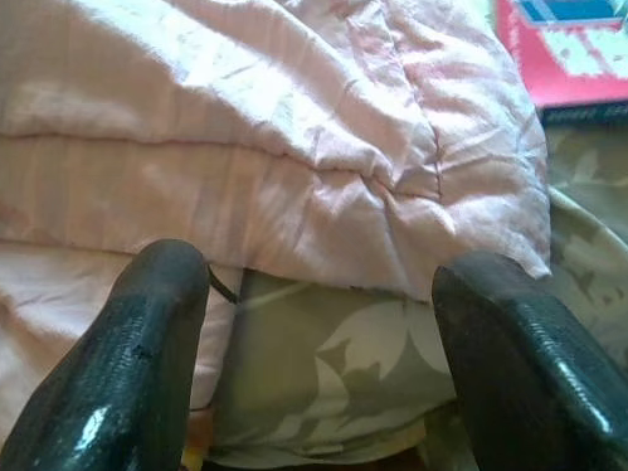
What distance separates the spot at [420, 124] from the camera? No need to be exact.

approx. 23cm

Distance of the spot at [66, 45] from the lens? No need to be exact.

approx. 21cm

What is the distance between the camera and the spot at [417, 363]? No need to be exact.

approx. 25cm

